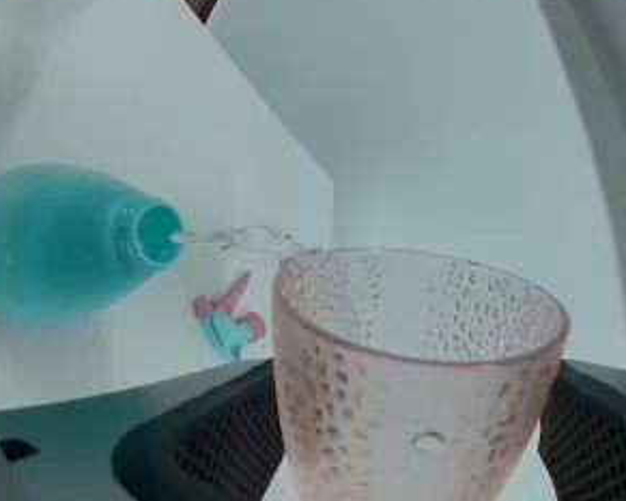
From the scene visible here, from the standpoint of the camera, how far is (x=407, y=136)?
27.46 inches

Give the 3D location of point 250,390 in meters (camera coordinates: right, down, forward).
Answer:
(-0.016, 0.034, 0.081)

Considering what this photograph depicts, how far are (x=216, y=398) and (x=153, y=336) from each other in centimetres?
24.5

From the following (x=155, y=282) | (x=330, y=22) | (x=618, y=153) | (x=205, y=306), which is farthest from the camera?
(x=330, y=22)

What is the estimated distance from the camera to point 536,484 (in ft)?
1.39

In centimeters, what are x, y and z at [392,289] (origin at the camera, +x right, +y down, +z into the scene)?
(2.5, 1.3, 10.3)

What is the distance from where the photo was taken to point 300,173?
54.2 cm

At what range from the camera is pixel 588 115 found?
0.52 meters

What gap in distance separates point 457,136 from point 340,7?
2.247 ft

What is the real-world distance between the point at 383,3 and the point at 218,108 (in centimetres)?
87.4

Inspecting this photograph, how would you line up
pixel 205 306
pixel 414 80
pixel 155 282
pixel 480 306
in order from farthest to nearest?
pixel 414 80
pixel 205 306
pixel 155 282
pixel 480 306

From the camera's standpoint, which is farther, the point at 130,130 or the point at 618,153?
the point at 618,153

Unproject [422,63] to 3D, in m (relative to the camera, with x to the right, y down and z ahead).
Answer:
(0.269, -0.498, 0.739)

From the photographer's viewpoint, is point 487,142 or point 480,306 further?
point 487,142

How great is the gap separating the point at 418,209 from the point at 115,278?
1.966ft

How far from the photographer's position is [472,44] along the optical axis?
0.69m

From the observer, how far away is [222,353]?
349mm

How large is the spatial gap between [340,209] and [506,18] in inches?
29.09

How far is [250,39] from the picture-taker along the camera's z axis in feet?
3.47

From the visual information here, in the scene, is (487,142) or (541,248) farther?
(487,142)

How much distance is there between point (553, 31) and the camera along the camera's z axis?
0.60 meters

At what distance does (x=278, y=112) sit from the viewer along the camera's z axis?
0.88 meters
